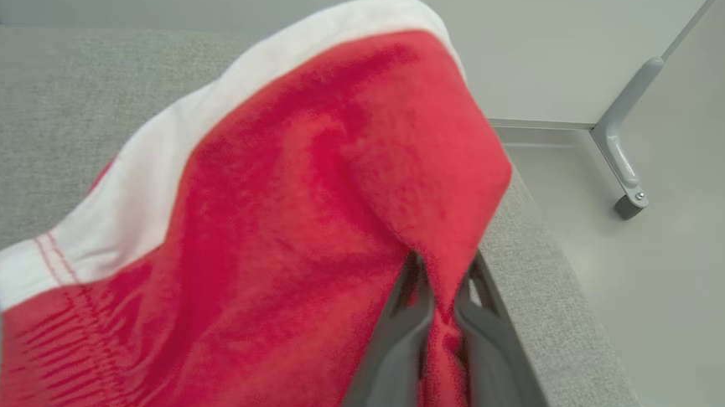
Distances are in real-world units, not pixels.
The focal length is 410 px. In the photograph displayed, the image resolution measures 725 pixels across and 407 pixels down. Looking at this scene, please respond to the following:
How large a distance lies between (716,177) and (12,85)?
1.10 meters

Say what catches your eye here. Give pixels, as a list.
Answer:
- metal leg (624, 168)
- garment (226, 256)

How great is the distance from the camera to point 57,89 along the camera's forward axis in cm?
22.0

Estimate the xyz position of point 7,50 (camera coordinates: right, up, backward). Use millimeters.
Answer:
(-177, 77, -230)

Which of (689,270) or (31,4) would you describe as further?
(689,270)

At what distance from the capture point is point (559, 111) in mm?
684

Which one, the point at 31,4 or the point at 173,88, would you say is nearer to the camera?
the point at 173,88

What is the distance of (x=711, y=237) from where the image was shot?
702 millimetres

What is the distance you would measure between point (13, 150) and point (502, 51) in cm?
53.9

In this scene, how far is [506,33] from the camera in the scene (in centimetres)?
54.1

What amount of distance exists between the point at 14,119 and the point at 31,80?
2.7 cm

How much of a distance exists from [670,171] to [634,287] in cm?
34.5

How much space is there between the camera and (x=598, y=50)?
586 mm

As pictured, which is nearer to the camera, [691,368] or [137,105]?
[137,105]

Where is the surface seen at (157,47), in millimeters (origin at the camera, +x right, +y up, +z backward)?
(-115, 88, -254)

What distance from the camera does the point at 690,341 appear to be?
0.58 m

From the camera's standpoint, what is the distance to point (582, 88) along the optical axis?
646 millimetres

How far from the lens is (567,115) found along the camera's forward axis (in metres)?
0.69
